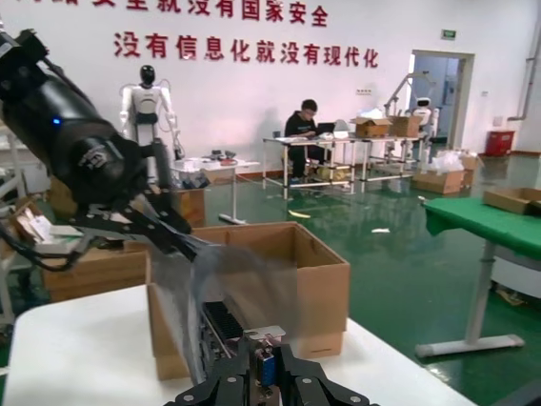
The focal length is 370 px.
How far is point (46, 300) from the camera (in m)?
2.201
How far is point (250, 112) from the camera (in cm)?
515.1
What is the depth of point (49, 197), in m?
3.981
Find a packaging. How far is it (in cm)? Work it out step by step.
Pixel: (368, 128)
Edge pixels: (355, 127), (390, 127)
Size in the image = 390 - 355 = 35 px
Physical size ≈ 41.6 cm
Depth = focal length × physical size / size in the image = 370 × 41.6 / 35 = 439.8 cm
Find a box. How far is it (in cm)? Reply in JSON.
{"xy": [447, 183], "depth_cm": 460.3}
